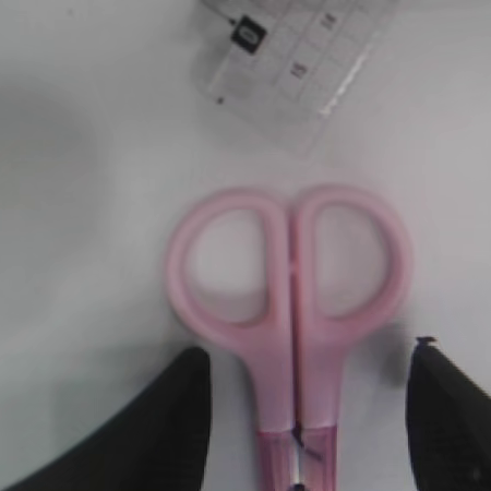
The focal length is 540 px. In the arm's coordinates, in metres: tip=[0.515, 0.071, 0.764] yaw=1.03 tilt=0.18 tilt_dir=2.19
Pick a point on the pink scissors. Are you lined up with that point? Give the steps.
Pink scissors: pixel (292, 349)
Where the gripper would land: (309, 385)
Gap right in the image ≈ -0.003 m
Gap up in the image ≈ 0.009 m
Image right, in the arm's axes = (cos(yaw), sin(yaw)) = (cos(1.03), sin(1.03)) = (0.515, 0.857)
Image up, in the arm's axes = (-sin(yaw), cos(yaw)) = (-0.857, 0.515)
Move = gap right * image right + gap up * image up = -0.003 * (0.515, 0.857) + 0.009 * (-0.857, 0.515) = (-0.009, 0.002) m
Goal = tip + move = (0.515, 0.071) + (-0.009, 0.002) = (0.506, 0.073) m
Length of the move = sqrt((-0.009)^2 + 0.002^2) = 0.009 m
Lined up (within 0.02 m)? 0.009 < 0.02, so yes
